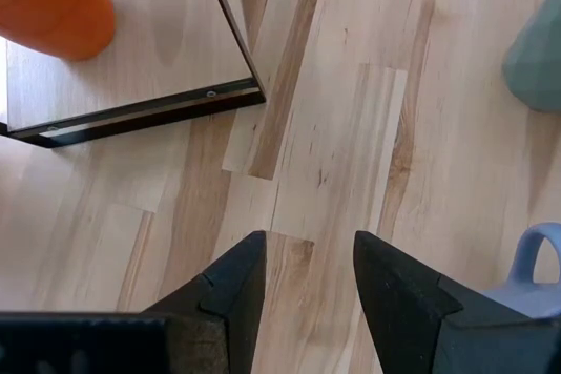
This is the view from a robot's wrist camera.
| remaining stroke from fingertips to the faceted green mug at <560, 64> | 126 millimeters |
| the faceted green mug at <560, 64> left-right offset from the jaws | right by 161 millimeters |
| gripper-frame up/down to the faceted green mug at <560, 64> | up by 56 millimeters |
